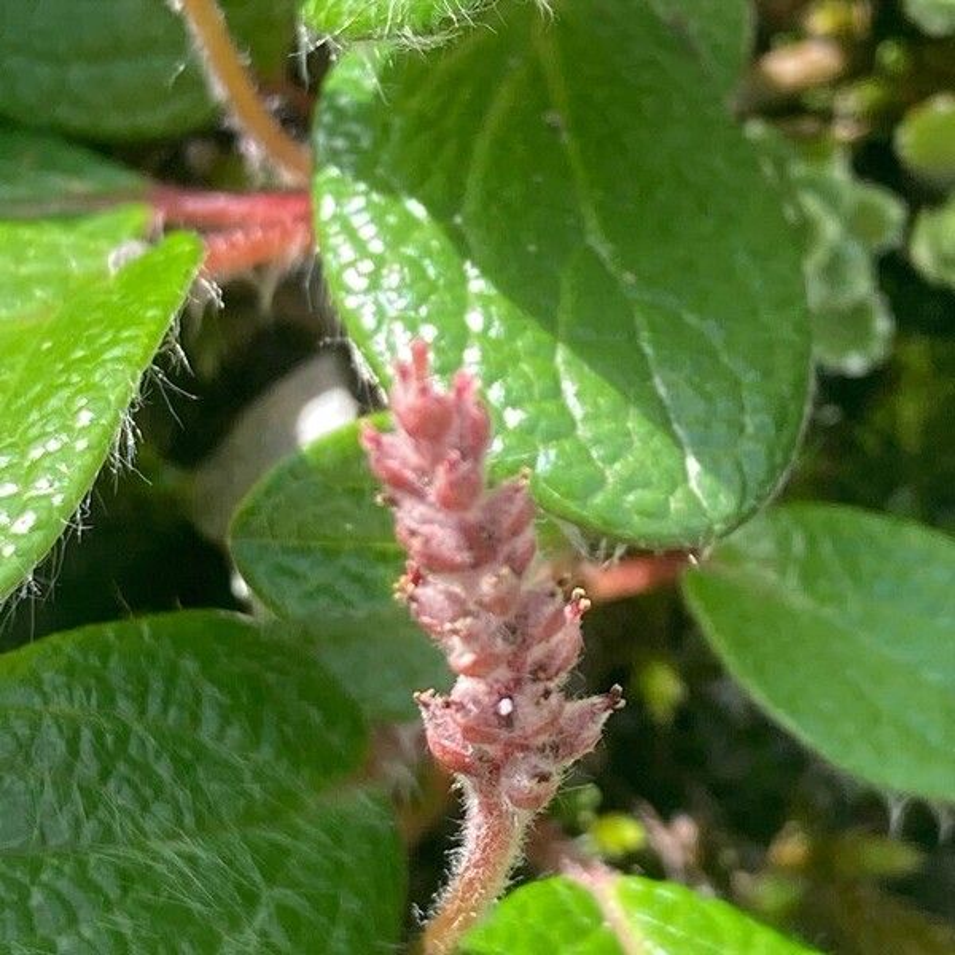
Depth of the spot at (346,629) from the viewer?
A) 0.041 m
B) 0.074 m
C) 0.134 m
C) 0.134 m

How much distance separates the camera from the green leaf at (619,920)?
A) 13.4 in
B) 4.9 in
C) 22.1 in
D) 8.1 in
B) 4.9 in

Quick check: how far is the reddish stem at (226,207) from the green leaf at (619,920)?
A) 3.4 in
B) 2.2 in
B) 2.2 in

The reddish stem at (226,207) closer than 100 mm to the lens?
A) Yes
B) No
B) No

